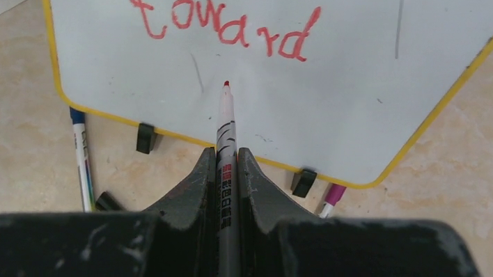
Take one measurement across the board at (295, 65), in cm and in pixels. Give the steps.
Physical size ≈ 31.4 cm
Endpoints: (54, 65), (477, 65)
Size in the image = 477 - 54 = 423 px
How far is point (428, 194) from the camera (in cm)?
30.4
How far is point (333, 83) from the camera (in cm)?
22.1
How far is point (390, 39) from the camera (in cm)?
19.7
